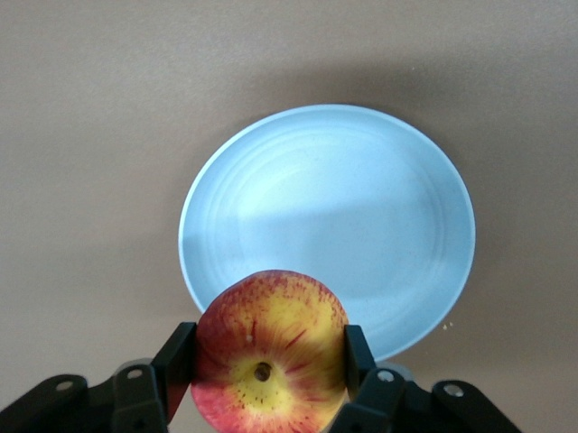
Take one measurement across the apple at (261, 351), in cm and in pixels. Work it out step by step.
Real size: about 5.9 cm
Edge pixels: (196, 351), (343, 351)
Size in pixels = 343 - 196 = 147 px
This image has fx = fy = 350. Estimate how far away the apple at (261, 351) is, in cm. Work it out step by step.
Depth = focal length * real size / size in pixels = 350 * 5.9 / 147 = 14.0 cm
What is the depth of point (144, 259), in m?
0.276
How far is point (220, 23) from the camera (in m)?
0.214
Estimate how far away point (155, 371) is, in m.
0.118
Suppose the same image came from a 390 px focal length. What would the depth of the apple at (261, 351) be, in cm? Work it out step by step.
Depth = focal length * real size / size in pixels = 390 * 5.9 / 147 = 15.7 cm
